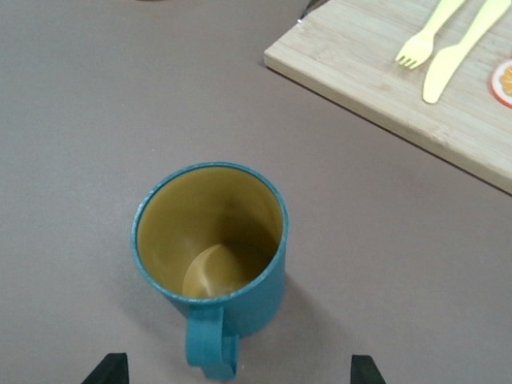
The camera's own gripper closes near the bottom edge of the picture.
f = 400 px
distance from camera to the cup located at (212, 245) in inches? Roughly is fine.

12 inches

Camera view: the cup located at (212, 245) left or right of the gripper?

left

